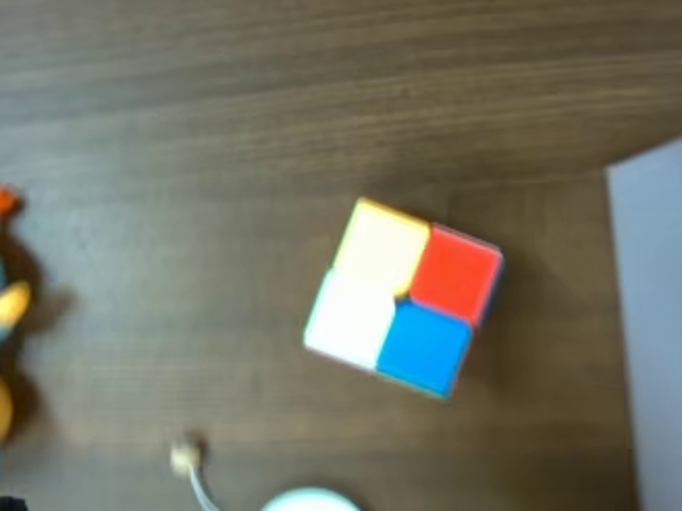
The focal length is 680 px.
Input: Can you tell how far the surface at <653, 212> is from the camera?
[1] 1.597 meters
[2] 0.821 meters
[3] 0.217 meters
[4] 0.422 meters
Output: [3] 0.217 meters
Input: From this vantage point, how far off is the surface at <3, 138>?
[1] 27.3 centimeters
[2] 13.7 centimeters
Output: [1] 27.3 centimeters
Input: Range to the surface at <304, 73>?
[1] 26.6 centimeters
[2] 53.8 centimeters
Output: [1] 26.6 centimeters
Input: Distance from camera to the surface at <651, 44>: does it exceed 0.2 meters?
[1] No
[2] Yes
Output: [2] Yes
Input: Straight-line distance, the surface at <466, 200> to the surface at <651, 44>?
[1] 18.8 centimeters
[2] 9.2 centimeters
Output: [2] 9.2 centimeters
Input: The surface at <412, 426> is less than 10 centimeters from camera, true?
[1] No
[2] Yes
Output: [1] No
